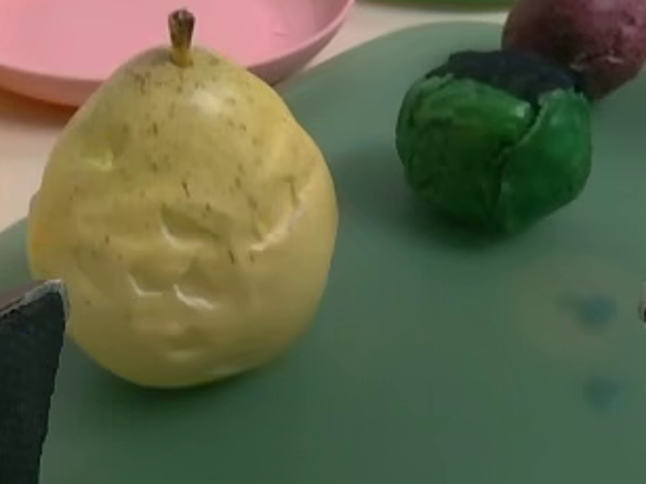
Prompt: Tell me if the spot at x=373, y=194 is nearer to the camera than 420 mm. Write 1 for yes and 0 for no.
Response: 1

Prompt: What's the camera depth reading for the spot at x=575, y=287?
Response: 257 mm.

Prompt: What distance separates the spot at x=398, y=62 from the camera?
Response: 364 mm.

